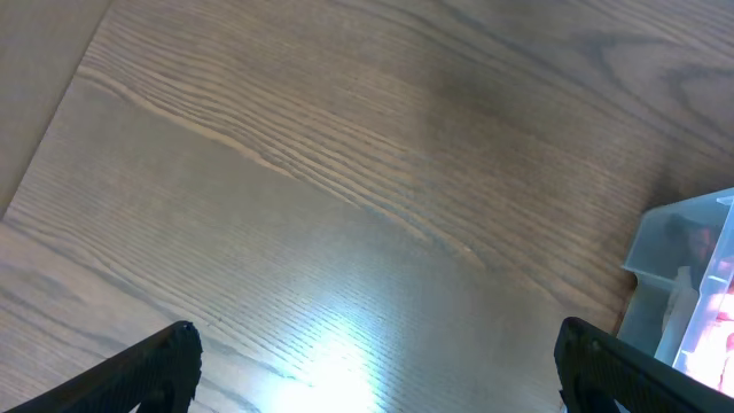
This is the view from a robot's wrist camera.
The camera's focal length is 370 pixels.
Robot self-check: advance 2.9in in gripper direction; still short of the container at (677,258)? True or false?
True
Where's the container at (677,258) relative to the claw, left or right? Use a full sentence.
With the gripper as reference, the container at (677,258) sits to the right.
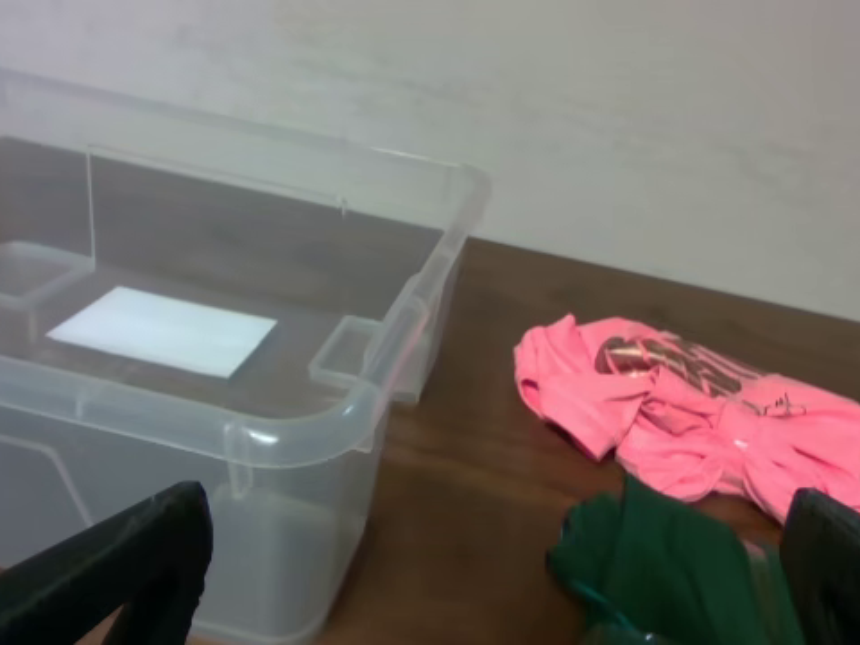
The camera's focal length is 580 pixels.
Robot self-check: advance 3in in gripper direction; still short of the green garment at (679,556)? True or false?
True
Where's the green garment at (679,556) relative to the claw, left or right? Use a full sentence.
With the gripper as reference, the green garment at (679,556) sits to the right.
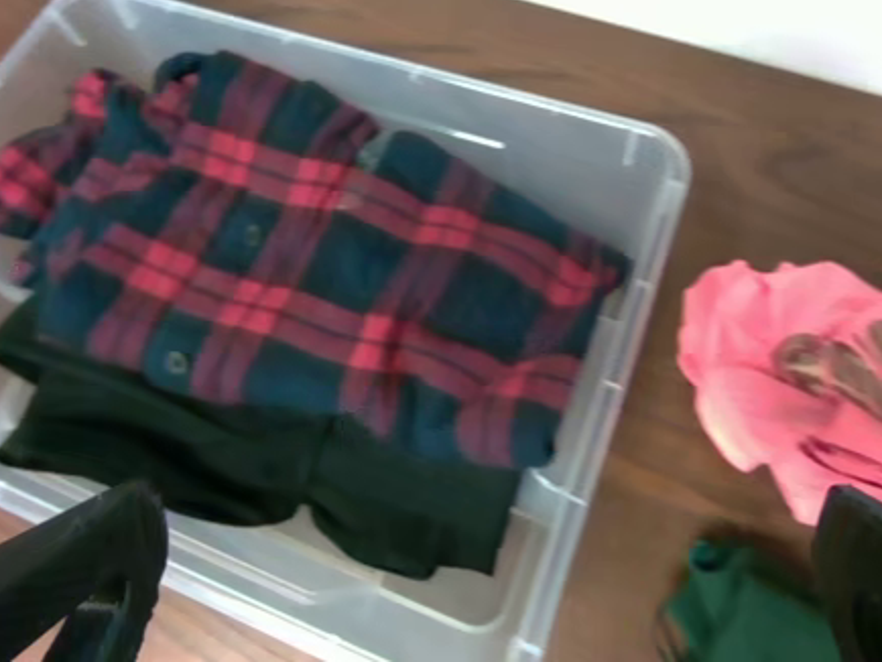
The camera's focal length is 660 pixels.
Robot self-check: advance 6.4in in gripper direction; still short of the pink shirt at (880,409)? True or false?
True
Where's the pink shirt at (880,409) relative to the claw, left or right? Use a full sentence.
With the gripper as reference, the pink shirt at (880,409) sits to the right.
